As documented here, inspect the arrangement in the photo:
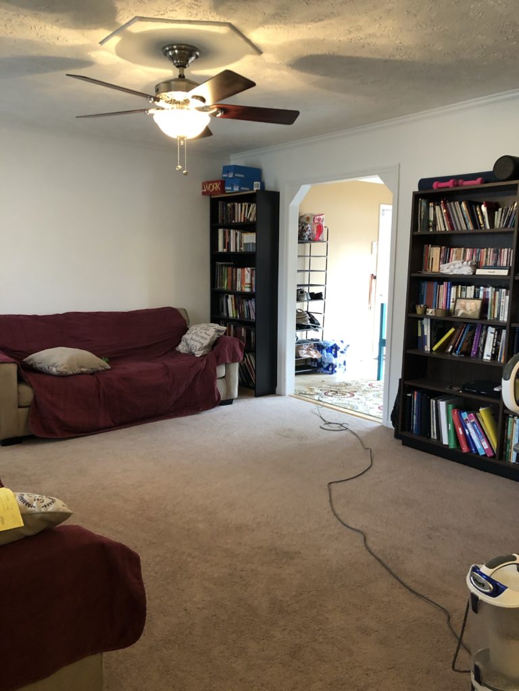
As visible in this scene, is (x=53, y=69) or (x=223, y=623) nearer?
(x=223, y=623)

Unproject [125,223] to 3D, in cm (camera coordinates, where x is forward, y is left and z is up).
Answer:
(522, 128, 116)

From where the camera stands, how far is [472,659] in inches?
65.2

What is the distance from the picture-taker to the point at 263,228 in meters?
5.22

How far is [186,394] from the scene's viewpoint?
467 centimetres

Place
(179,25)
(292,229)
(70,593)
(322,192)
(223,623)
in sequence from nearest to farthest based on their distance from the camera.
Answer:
(70,593) < (223,623) < (179,25) < (292,229) < (322,192)

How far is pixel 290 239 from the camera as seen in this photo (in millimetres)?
5285

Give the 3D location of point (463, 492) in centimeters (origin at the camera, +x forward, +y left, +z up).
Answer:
(325, -121, -87)

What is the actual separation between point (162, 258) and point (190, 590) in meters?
3.83

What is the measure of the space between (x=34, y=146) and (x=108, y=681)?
421 cm

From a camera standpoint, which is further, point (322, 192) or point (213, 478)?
point (322, 192)

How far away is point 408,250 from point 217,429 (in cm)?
203

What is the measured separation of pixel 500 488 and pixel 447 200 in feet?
6.48

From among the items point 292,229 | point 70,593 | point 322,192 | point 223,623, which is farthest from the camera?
point 322,192

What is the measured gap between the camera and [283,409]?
16.4ft

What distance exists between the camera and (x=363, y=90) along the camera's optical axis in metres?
3.45

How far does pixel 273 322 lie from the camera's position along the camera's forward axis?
5.45m

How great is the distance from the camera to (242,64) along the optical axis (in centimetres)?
302

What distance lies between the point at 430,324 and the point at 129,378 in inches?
90.7

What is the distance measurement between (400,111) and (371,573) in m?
3.16

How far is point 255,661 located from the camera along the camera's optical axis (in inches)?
73.6

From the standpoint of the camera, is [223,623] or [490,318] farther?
[490,318]

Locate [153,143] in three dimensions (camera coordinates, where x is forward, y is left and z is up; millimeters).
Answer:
(5125, 994, 1890)
